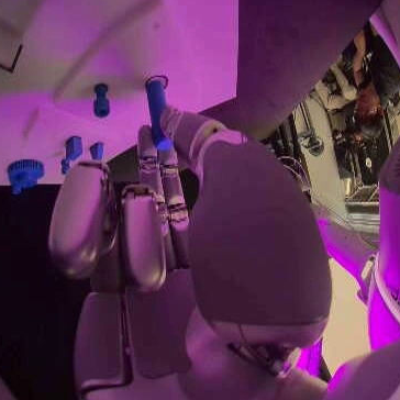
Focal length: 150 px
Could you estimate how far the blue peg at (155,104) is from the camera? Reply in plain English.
Along the camera's viewing axis, the blue peg at (155,104) is 4.3 in out.
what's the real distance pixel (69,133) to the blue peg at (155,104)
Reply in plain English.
The segment joining pixel (69,133) and the blue peg at (155,104) has a length of 4.4 in.
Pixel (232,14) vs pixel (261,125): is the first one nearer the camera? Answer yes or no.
yes
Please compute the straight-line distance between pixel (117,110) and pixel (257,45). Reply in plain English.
distance from pixel (117,110) to pixel (257,45) is roughly 6.3 in
